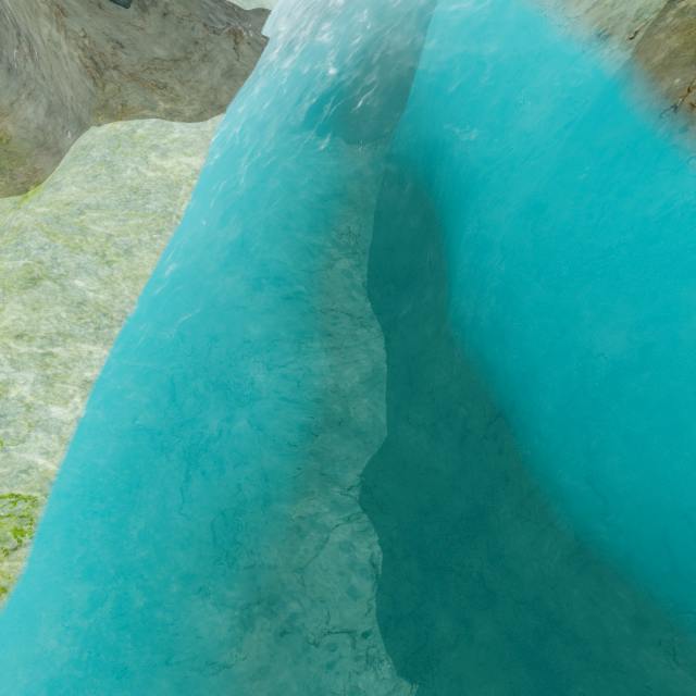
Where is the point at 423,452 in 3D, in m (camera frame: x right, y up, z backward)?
(2.68, -3.73, -12.36)

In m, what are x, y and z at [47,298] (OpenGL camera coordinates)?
(-11.04, 1.82, -12.77)

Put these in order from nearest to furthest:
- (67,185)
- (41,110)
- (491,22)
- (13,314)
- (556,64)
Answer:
(556,64) < (491,22) < (13,314) < (67,185) < (41,110)

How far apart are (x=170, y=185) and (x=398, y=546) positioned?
17618 millimetres

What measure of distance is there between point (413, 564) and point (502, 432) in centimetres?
609

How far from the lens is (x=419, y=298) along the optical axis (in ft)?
46.6

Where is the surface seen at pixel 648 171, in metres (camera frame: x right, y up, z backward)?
(4.93, 2.90, -5.71)

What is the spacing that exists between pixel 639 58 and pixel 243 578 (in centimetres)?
1539

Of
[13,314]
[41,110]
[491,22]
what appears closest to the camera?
[491,22]

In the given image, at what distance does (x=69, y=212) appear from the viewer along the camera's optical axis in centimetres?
1414

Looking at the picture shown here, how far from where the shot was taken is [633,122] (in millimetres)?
6008

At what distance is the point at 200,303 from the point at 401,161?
10.6 metres

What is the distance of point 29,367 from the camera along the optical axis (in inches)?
468

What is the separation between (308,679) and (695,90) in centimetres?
1515

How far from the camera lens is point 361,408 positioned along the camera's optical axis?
1277 centimetres

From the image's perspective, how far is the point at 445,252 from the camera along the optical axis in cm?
1188

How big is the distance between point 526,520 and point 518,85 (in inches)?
428

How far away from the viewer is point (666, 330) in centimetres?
538

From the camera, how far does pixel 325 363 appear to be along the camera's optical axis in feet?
41.8

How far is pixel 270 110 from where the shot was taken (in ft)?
62.0

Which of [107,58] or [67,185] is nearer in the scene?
[67,185]

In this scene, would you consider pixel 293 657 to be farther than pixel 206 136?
No

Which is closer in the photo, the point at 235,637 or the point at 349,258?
the point at 235,637
